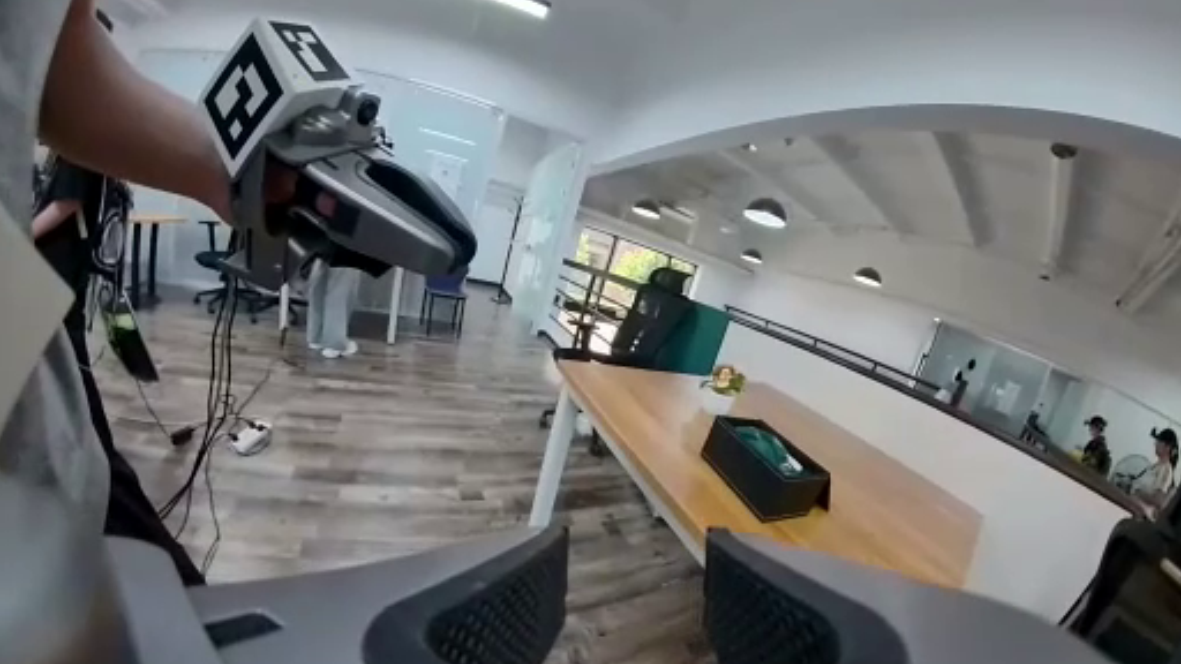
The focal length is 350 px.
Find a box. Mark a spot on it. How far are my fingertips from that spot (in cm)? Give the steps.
Where the fingertips would meet: at (621, 521), depth ≈ 10.7 cm
Box: at (773, 496), depth ≈ 51.9 cm
Ahead = object depth - fingertip depth = 51.9 - 10.7 = 41.2 cm
Right of the fingertips ≈ 21.7 cm
Down from the fingertips ≈ 17.1 cm
Straight-line distance = √(ahead² + right² + down²) = √(41.2² + 21.7² + 17.1²) = 49.6 cm
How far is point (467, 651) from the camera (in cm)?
6.3
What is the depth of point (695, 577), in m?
1.319
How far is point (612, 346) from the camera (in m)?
2.482
